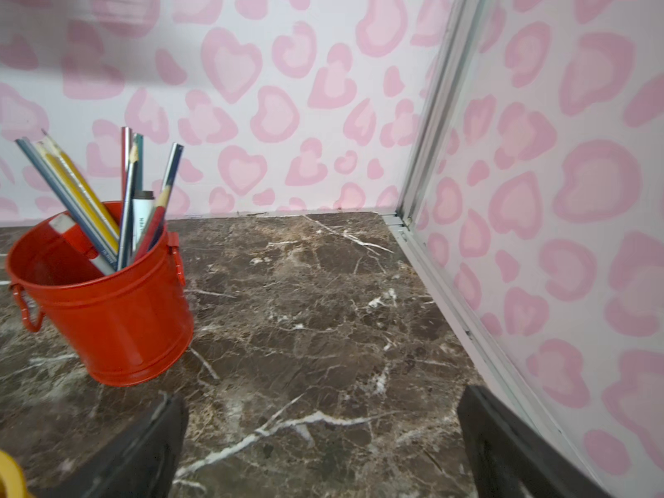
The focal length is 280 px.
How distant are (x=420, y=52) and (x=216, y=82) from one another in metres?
0.28

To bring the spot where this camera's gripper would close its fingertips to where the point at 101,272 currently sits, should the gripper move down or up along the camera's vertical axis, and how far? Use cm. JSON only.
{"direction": "up", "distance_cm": 3.2}

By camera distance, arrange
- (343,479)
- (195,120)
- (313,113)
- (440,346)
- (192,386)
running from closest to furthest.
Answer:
(343,479), (192,386), (440,346), (195,120), (313,113)

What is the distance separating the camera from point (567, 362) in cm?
30.6

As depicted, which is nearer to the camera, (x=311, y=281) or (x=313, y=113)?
(x=311, y=281)

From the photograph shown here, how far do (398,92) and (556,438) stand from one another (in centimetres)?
43.8

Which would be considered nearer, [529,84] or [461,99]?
[529,84]

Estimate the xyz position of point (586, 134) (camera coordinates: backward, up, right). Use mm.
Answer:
(-279, 101, 239)

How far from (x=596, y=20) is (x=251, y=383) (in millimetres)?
436

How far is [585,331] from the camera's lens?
288 mm

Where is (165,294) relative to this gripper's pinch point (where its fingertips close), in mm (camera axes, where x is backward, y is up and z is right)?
(-120, 17, -132)

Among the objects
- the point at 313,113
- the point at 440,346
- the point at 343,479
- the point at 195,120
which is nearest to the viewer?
the point at 343,479

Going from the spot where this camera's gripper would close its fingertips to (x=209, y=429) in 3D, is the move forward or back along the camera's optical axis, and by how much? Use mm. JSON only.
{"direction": "forward", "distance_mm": 120}

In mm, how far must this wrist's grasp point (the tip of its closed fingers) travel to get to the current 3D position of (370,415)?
172

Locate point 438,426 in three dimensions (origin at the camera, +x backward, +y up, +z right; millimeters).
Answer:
(-243, -141, 90)

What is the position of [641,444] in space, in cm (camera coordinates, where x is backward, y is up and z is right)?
(-25.3, -15.5, 26.2)

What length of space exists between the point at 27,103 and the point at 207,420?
40.4 centimetres

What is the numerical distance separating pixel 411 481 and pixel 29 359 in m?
0.34

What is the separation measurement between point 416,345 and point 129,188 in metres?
0.30

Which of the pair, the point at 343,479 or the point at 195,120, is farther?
the point at 195,120

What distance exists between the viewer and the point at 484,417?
87 millimetres

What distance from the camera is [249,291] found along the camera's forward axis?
321 mm

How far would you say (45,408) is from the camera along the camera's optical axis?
0.678 ft

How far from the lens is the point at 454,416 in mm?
252

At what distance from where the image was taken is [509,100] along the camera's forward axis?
0.35 m

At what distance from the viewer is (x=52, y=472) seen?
0.592ft

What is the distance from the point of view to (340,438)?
0.23 metres
